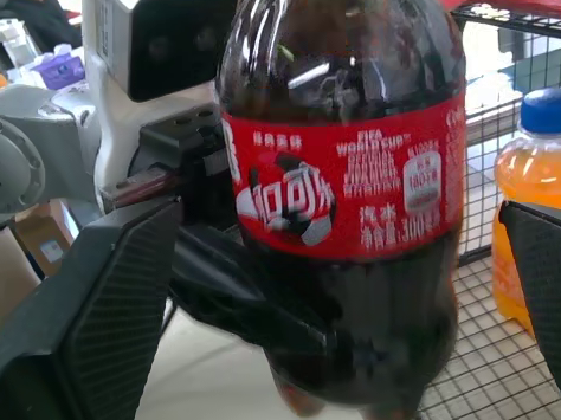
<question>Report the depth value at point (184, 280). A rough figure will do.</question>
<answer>It's about 13 cm away.</answer>
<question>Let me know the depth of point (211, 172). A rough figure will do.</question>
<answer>Close to 16 cm.</answer>
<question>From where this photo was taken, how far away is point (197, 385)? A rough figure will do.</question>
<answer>That's 35 cm.</answer>
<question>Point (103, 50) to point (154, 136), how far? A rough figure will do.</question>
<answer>Best guess: 3 cm.</answer>
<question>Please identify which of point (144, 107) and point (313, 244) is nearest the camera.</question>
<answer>It's point (313, 244).</answer>
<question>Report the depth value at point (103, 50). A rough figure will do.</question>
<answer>Estimated at 15 cm.</answer>
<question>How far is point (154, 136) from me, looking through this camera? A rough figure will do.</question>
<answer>Maybe 16 cm.</answer>
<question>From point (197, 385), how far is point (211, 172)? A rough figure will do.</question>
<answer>It comes to 24 cm.</answer>
